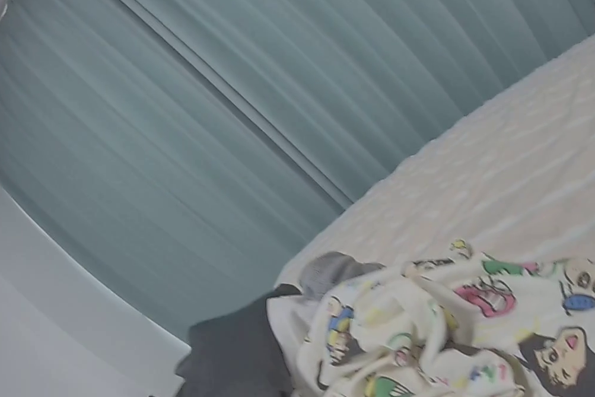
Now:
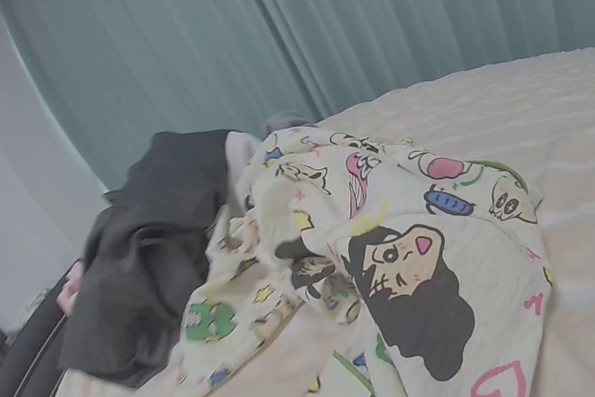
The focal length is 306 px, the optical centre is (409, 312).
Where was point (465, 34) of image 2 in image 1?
[448, 78]
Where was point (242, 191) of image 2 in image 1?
[308, 369]
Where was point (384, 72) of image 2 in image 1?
[386, 144]
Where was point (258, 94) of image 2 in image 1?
[274, 203]
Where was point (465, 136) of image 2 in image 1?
[523, 219]
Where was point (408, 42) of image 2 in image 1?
[397, 107]
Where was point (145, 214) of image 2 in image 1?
out of view
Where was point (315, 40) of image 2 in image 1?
[310, 136]
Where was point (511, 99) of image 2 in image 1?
[545, 147]
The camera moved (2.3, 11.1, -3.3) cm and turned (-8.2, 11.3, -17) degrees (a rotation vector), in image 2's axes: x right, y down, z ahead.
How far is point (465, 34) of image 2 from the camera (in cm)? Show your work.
Match in image 1: (448, 78)
Lens distortion: too large to triangulate
Depth by eye ≈ 91.1 cm
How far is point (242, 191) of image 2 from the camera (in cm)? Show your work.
Match in image 1: (308, 369)
Lens distortion: too large to triangulate
Depth by eye ≈ 29.8 cm
